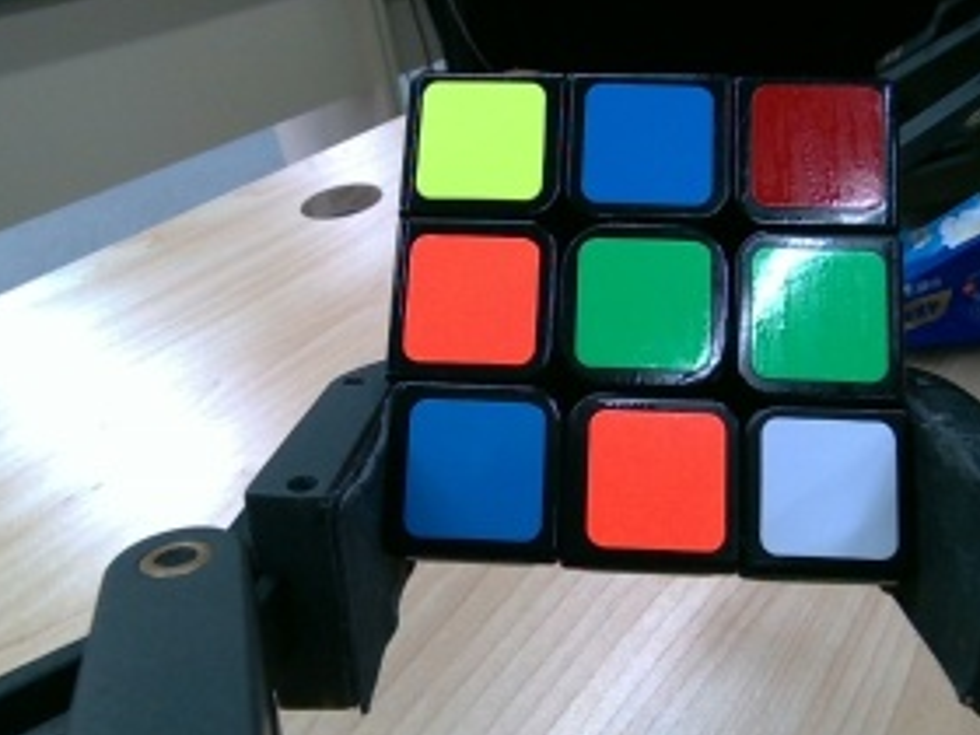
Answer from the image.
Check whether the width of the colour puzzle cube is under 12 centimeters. Yes
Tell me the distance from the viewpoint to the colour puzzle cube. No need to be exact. 9 centimeters
